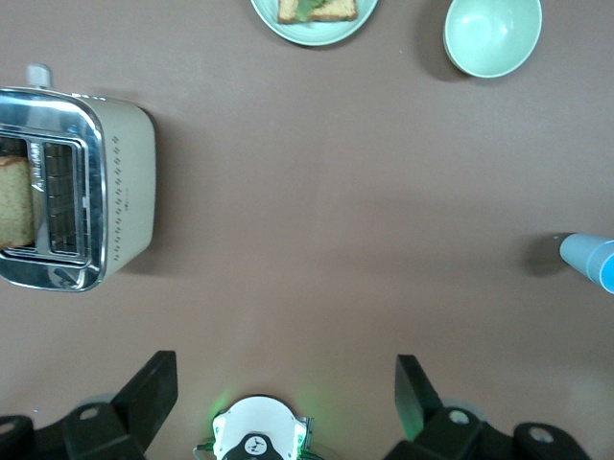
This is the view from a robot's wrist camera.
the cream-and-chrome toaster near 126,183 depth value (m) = 0.50
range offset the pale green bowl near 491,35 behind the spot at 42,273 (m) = 0.08
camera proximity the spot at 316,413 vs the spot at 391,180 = spot at 391,180
